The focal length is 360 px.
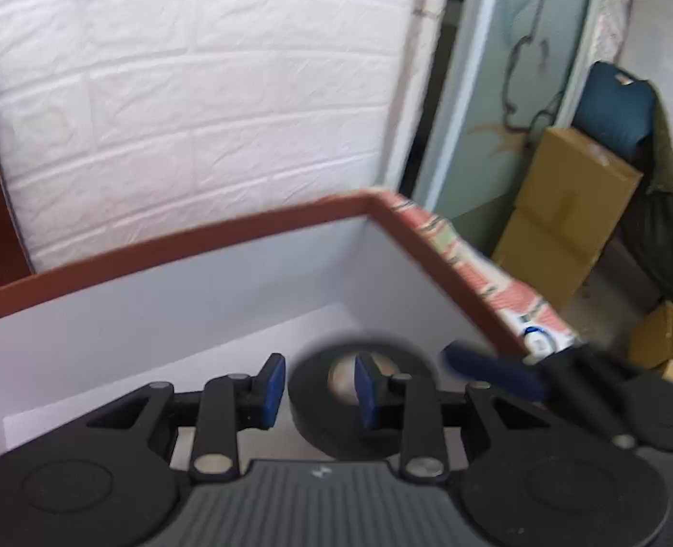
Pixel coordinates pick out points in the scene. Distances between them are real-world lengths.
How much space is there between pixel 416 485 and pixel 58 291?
16.1cm

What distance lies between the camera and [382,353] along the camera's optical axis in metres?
0.16

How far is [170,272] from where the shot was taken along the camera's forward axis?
16.4cm

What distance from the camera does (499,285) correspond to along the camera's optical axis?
1.124ft

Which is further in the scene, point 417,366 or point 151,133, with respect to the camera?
point 151,133

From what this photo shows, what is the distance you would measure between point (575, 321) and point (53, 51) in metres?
1.47

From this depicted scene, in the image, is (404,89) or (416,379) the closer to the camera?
(416,379)

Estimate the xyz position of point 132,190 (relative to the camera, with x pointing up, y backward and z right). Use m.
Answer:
(0.078, -0.290, -0.189)

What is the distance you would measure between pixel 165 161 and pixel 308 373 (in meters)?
0.26

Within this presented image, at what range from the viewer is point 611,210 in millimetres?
760

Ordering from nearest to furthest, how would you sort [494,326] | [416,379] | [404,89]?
[416,379] < [494,326] < [404,89]

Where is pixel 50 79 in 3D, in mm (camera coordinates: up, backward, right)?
(149, -174, -213)

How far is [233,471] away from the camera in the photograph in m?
0.06

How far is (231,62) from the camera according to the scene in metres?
0.28

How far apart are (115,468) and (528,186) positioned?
110.5 centimetres

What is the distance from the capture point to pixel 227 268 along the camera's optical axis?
18.8 cm

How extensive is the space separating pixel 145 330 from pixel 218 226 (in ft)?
0.24

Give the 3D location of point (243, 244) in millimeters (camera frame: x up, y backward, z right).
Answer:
(15, -184, -49)

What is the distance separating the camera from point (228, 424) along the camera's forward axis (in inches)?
2.90

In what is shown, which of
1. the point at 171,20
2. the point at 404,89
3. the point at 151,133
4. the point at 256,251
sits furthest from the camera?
the point at 404,89

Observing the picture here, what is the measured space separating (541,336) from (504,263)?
2.931 ft

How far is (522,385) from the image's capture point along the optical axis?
0.14 m

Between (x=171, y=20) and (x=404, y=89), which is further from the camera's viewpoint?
(x=404, y=89)
